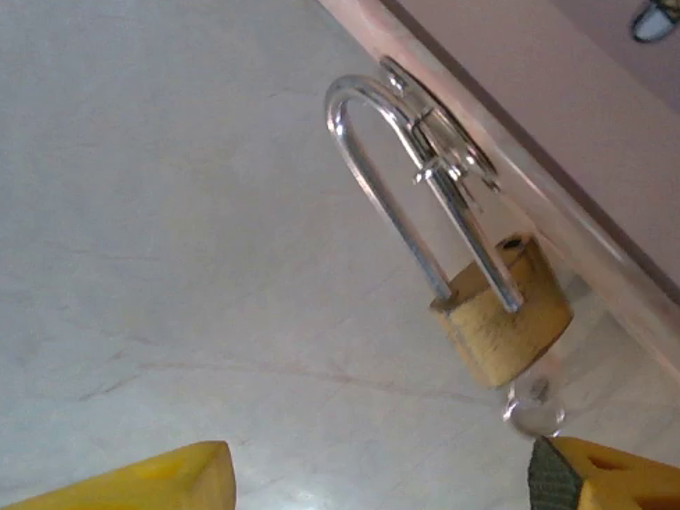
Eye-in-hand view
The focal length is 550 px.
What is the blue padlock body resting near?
The padlock's body is not blue; it is a brassy gold colour.
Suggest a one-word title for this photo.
Unlocked
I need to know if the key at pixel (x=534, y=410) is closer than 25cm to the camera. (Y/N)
Y
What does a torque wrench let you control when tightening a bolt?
How much turning force is applied
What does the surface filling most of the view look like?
Smooth, pale grey, with faint marks
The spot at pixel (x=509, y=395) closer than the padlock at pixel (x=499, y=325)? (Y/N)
N
